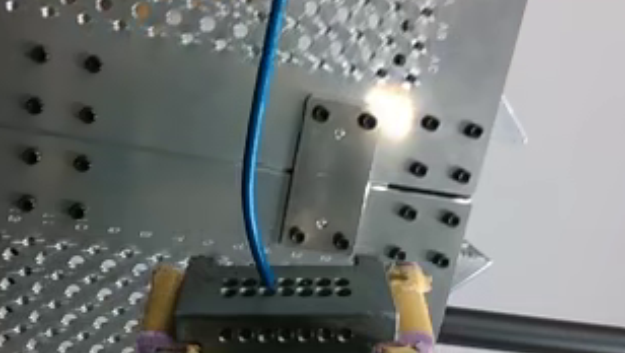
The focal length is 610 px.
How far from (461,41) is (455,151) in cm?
6.9

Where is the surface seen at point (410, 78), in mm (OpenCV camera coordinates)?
(62, -62, 390)

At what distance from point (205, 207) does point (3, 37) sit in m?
0.15

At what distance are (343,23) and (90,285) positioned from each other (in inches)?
9.07

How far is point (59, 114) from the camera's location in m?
0.36

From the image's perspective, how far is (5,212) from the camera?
0.37m

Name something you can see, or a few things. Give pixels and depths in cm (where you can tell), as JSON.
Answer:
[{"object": "small bolted metal plate", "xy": [329, 181], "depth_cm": 39.1}, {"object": "black connector", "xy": [289, 311]}]

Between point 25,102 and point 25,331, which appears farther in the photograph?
point 25,331

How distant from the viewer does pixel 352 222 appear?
1.307 feet

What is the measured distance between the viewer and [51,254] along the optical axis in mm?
379

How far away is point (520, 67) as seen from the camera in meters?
0.42

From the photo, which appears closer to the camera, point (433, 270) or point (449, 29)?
point (449, 29)

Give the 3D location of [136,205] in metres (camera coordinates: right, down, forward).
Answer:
(-0.111, 0.019, 0.380)

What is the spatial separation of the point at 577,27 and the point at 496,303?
0.673 feet

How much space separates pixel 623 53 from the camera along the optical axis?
0.43 m

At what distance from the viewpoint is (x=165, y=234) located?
15.25 inches

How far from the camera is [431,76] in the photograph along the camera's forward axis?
391 millimetres
